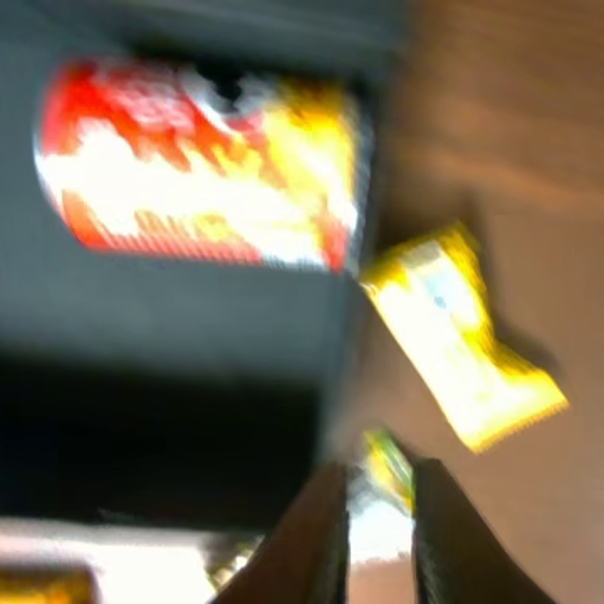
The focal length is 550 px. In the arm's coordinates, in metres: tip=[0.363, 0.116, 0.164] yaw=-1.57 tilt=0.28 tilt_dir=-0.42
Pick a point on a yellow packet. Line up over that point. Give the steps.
Yellow packet: pixel (497, 393)
Going straight down, the gripper lands at: (333, 310)
Offset right in the image ≈ 0.078 m
Offset up in the image ≈ -0.038 m
Image right, in the arm's axes = (cos(yaw), sin(yaw)) = (cos(-1.57), sin(-1.57)) = (0.001, -1.000)
Image up, in the arm's axes = (-sin(yaw), cos(yaw)) = (1.000, 0.001)
Move = offset right × image right + offset up × image up = 0.078 × (0.001, -1.000) + (-0.038) × (1.000, 0.001) = (-0.038, -0.078) m
Target = tip + move = (0.363, 0.116) + (-0.038, -0.078) = (0.325, 0.038) m
Distance to move = √((-0.038)² + (-0.078)²) = 0.087 m
Lined up to begin with (within 0.02 m)? 0.087 ≥ 0.02, so no
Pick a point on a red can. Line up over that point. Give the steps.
Red can: pixel (190, 173)
Going straight down, the gripper lands at: (333, 310)
Offset right in the image ≈ -0.050 m
Offset up in the image ≈ 0.061 m
Image right, in the arm's axes = (cos(yaw), sin(yaw)) = (cos(-1.57), sin(-1.57)) = (0.001, -1.000)
Image up, in the arm's axes = (-sin(yaw), cos(yaw)) = (1.000, 0.001)
Move = offset right × image right + offset up × image up = -0.050 × (0.001, -1.000) + 0.061 × (1.000, 0.001) = (0.061, 0.050) m
Target = tip + move = (0.363, 0.116) + (0.061, 0.050) = (0.424, 0.166) m
Distance to move = √(0.061² + 0.050²) = 0.079 m
Lined up to begin with (within 0.02 m)? 0.079 ≥ 0.02, so no
